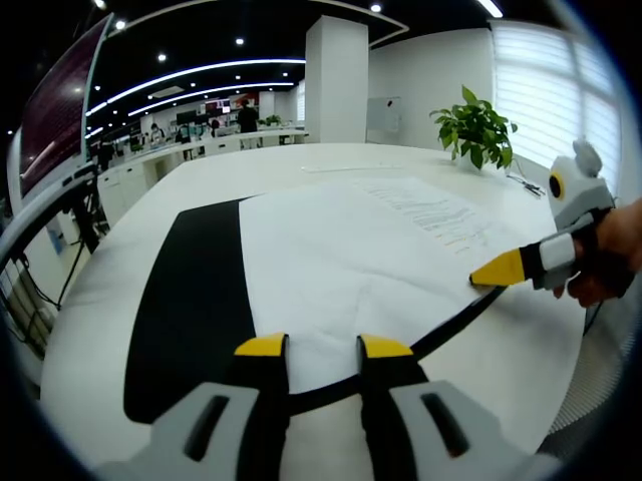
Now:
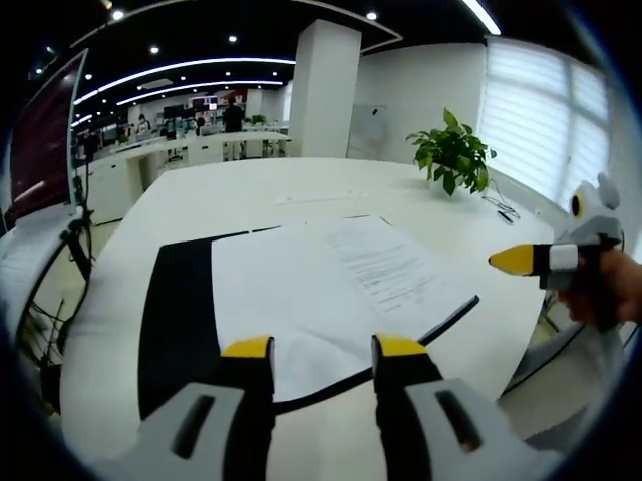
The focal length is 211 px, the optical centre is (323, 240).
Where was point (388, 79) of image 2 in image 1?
[399, 70]
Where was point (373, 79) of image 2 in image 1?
[384, 72]
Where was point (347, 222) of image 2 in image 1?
[387, 182]
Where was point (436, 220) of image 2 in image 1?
[472, 187]
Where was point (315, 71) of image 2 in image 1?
[326, 66]
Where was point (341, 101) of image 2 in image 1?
[355, 94]
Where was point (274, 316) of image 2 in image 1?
[323, 261]
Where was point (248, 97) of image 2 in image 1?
[260, 100]
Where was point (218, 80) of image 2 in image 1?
[228, 85]
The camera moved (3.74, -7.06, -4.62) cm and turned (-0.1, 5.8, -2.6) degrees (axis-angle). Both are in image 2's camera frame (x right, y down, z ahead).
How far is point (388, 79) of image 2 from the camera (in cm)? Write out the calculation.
In image 1: (399, 70)
Lens distortion: too large to triangulate
Depth ≈ 259.1 cm
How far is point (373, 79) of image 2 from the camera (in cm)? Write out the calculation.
In image 1: (384, 72)
Lens distortion: too large to triangulate
Depth ≈ 284.2 cm
